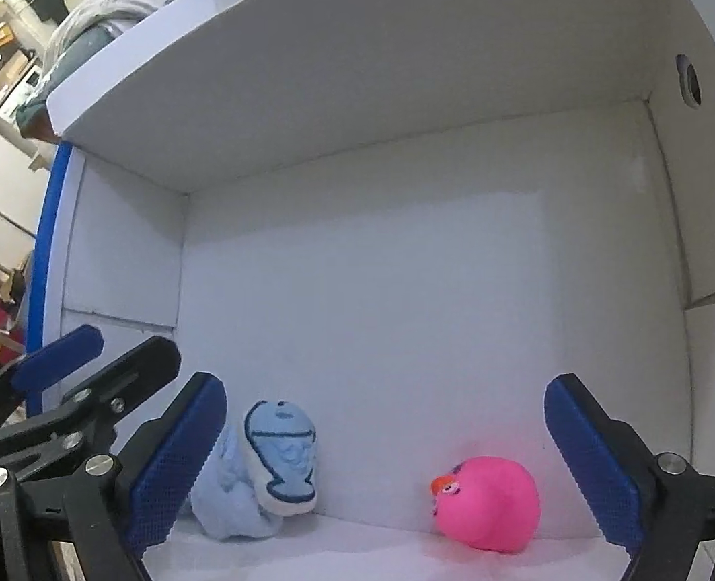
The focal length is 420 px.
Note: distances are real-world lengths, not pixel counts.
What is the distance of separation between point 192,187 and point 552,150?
0.253 meters

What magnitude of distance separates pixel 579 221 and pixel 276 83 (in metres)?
0.158

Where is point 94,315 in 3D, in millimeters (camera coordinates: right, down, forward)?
(-171, 18, 230)

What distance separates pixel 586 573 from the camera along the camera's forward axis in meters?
0.119

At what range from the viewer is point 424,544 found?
171mm

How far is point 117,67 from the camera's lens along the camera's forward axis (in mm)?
243

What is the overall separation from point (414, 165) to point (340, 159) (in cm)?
4.9

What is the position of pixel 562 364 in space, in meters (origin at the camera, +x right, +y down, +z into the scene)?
(0.090, 0.034, 0.166)

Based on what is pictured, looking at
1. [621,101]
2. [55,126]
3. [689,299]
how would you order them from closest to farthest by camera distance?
1. [689,299]
2. [621,101]
3. [55,126]

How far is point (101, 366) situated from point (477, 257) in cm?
23.8

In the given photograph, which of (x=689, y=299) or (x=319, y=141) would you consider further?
(x=319, y=141)

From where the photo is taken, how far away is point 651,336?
148 mm

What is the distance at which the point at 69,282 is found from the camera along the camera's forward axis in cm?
21.4

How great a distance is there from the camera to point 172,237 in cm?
29.5

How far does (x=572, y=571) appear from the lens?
0.404 ft

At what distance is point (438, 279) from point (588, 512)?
0.136 m

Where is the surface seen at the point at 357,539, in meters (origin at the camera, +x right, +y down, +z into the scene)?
(-0.002, 0.125, 0.180)

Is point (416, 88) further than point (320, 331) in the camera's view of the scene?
No

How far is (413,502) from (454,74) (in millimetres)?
205

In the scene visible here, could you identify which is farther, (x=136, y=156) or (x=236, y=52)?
(x=136, y=156)

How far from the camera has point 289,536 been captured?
0.599 feet

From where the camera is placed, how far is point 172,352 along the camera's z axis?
0.154 metres

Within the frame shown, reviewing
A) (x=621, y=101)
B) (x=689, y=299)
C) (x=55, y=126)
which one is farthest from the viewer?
(x=55, y=126)
